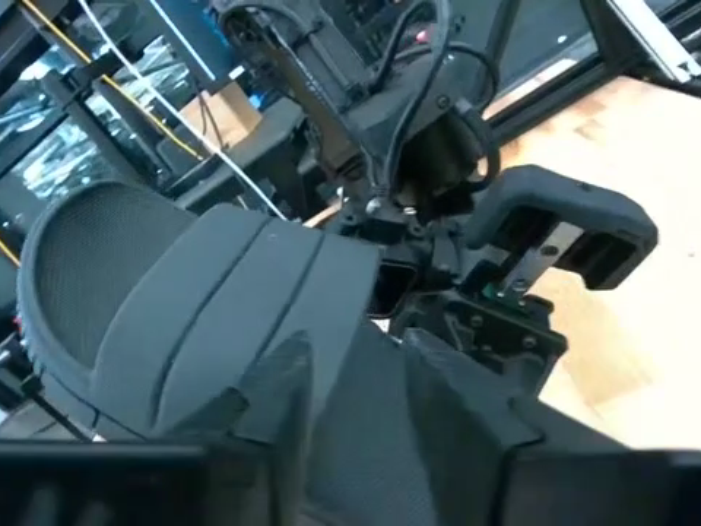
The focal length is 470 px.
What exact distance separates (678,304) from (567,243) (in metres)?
0.201

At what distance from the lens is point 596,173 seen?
0.495 m

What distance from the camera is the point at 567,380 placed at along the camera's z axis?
32.7 centimetres

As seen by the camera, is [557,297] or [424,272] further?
[557,297]

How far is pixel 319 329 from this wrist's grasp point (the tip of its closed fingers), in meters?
0.024

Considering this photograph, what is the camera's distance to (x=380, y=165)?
24.4 centimetres

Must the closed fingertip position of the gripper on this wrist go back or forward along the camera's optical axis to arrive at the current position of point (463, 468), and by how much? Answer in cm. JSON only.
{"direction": "back", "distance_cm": 3.7}

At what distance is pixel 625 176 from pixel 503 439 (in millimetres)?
482

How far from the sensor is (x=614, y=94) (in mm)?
608

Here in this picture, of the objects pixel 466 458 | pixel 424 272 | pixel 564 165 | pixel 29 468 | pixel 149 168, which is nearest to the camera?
pixel 29 468

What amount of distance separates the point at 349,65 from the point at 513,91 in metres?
0.524

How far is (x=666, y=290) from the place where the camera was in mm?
338

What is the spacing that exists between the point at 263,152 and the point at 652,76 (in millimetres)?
716

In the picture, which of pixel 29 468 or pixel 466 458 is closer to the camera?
pixel 29 468

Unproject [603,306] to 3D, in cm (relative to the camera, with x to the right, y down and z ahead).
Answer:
(18.6, 3.2, 35.9)

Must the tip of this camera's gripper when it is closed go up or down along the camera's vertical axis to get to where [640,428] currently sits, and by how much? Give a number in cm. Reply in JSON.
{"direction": "down", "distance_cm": 7.3}

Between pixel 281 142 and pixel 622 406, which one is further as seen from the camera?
pixel 281 142

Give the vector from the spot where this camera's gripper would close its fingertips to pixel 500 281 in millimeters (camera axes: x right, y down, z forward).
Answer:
(59, -13, 91)

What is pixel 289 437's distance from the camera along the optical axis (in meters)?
0.068

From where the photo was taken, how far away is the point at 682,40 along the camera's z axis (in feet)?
2.001

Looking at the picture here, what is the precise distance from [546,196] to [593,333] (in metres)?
0.217

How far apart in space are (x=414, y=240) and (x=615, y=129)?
1.410ft

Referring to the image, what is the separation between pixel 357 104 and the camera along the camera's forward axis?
26.6cm

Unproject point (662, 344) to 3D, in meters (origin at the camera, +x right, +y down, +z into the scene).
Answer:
(0.196, 0.051, 0.309)

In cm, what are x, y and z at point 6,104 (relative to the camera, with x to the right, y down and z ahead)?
(-241.7, -111.5, 314.5)

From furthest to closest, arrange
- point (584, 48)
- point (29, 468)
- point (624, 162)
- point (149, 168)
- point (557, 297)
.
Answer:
point (149, 168) → point (584, 48) → point (624, 162) → point (557, 297) → point (29, 468)

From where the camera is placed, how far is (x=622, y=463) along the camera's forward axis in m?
0.041
